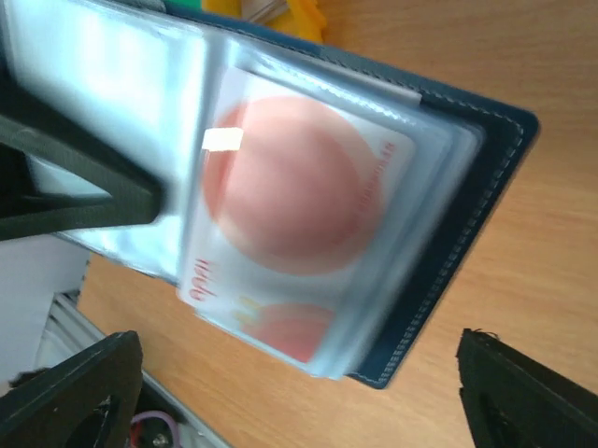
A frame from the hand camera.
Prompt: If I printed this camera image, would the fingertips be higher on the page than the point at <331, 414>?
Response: Yes

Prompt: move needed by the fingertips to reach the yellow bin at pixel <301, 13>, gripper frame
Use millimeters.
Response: Right: 1 millimeter / up: 100 millimeters / forward: 337 millimeters

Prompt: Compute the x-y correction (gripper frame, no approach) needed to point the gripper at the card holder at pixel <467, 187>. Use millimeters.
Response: Right: 41 millimeters / up: 41 millimeters

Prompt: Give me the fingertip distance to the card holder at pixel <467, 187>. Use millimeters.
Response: 59 millimeters

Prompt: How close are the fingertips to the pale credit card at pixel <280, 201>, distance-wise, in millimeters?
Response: 40 millimeters

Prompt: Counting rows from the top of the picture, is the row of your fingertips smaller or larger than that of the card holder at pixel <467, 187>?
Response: Larger

